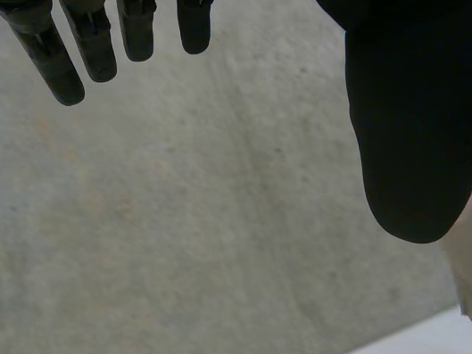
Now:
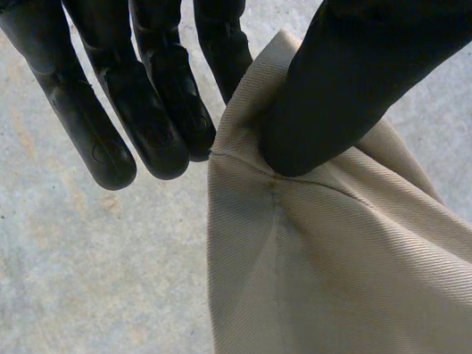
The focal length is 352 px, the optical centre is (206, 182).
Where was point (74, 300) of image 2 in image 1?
[74, 306]
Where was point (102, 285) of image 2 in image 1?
[105, 294]
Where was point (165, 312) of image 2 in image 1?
[169, 331]
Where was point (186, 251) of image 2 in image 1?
[199, 268]
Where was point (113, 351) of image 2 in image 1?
out of view
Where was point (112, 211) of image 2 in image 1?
[126, 216]
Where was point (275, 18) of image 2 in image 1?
[317, 35]
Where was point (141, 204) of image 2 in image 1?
[157, 212]
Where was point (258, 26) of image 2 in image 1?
[298, 42]
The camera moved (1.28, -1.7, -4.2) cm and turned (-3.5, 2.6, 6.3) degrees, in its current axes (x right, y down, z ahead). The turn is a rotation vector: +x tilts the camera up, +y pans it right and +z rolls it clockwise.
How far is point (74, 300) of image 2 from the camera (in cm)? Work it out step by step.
In image 1: (74, 306)
Lens distortion: small
With the camera's turn undone = (74, 306) rotated by (3.5, -2.6, -6.3) degrees = (72, 299)
Disparity in x = 72 - 74 = -2 px, too small to triangulate
Estimated depth ≈ 67.8 cm
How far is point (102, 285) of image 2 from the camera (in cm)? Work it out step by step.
In image 1: (105, 294)
Lens distortion: small
With the camera's turn undone = (105, 294) rotated by (3.5, -2.6, -6.3) degrees = (101, 283)
Disparity in y = 283 - 285 = -2 px, too small to triangulate
Estimated depth ≈ 68.8 cm
